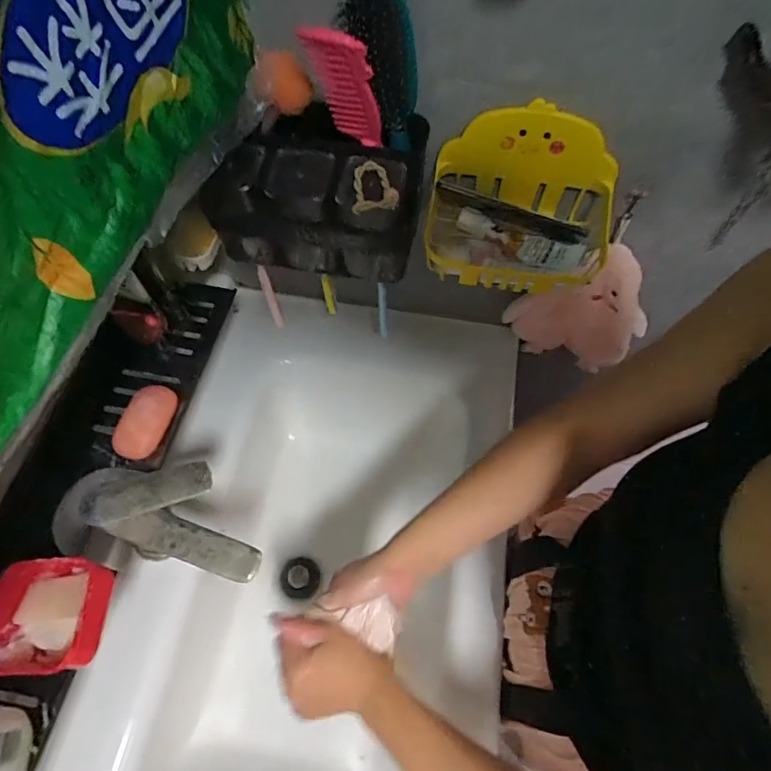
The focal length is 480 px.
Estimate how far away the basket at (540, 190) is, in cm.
50.7
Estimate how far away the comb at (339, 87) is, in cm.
41.9
